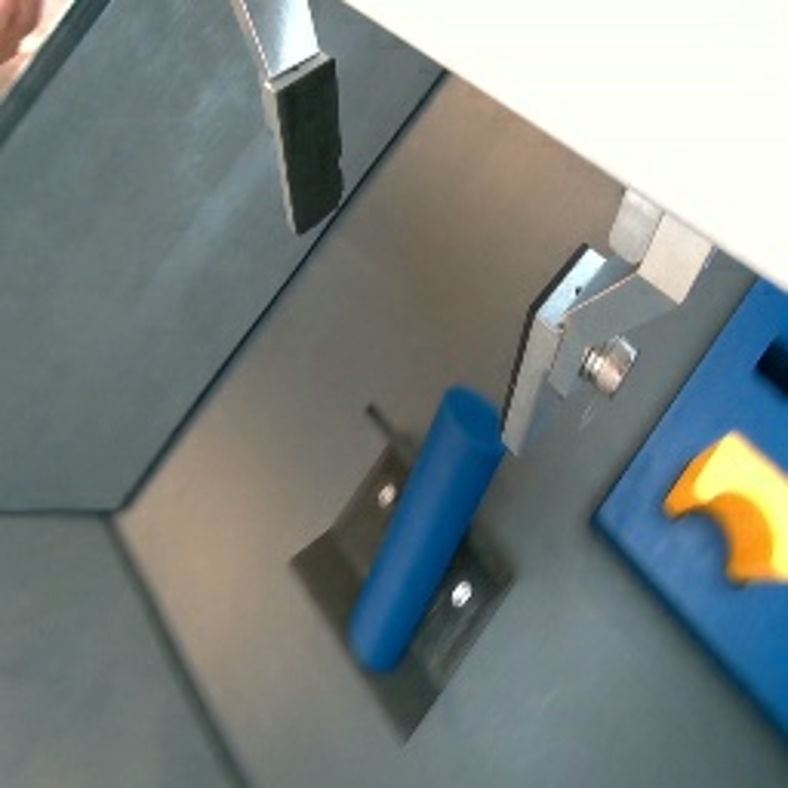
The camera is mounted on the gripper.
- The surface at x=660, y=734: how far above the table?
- Approx. 0.0 cm
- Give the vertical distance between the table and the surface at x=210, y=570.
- Approx. 0.0 cm
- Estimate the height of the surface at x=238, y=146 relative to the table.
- Approx. 6.6 cm
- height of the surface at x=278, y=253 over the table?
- Approx. 1.8 cm
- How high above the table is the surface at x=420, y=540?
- Approx. 9.2 cm
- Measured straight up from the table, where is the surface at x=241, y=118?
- Approx. 7.2 cm
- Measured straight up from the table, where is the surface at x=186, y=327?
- Approx. 3.3 cm
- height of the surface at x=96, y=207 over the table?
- Approx. 9.9 cm
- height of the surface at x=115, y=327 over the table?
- Approx. 6.0 cm
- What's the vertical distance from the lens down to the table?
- Approx. 36.3 cm
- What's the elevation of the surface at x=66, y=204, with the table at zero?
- Approx. 11.0 cm
